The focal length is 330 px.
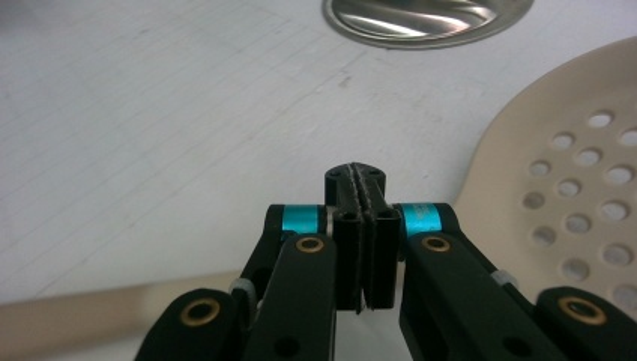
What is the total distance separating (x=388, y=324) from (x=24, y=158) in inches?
9.12

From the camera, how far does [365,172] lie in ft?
0.31

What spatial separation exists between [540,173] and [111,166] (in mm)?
203

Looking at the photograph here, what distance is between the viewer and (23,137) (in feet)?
0.70

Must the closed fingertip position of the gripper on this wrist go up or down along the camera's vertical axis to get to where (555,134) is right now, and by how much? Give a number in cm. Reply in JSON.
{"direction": "up", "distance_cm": 2.2}

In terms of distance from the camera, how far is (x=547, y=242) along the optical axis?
0.10 m

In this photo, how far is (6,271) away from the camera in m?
0.15

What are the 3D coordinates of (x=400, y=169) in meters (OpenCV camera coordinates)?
(0.037, -0.005, 0.149)

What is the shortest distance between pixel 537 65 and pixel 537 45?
0.02 meters

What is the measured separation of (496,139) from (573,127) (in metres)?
0.02

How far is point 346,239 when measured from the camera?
0.242ft

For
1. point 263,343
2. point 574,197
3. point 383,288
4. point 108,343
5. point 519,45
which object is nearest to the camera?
point 263,343

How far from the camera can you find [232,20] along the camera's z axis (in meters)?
0.27

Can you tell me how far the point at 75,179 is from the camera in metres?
0.18

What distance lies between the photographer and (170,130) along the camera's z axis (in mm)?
193

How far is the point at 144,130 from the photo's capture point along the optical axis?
19.7 cm

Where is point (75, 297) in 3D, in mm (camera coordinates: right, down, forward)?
(-102, 49, 136)

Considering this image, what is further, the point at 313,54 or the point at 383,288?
the point at 313,54

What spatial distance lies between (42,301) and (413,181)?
0.547 ft

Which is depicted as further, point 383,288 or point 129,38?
point 129,38

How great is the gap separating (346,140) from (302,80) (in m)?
0.06

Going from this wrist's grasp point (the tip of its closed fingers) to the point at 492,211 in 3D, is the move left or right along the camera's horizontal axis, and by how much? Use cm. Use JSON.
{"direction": "right", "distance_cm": 4.5}

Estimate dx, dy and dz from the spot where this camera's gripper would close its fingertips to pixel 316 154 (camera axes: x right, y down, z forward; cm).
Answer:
(-1.0, -1.9, 5.1)

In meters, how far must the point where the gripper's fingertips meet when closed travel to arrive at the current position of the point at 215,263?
0.06

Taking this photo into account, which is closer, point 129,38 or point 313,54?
point 313,54

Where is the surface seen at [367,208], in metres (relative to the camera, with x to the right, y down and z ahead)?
(0.011, 0.007, 0.078)

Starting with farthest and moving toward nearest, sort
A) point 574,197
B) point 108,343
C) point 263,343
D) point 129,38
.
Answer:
point 129,38 → point 108,343 → point 574,197 → point 263,343
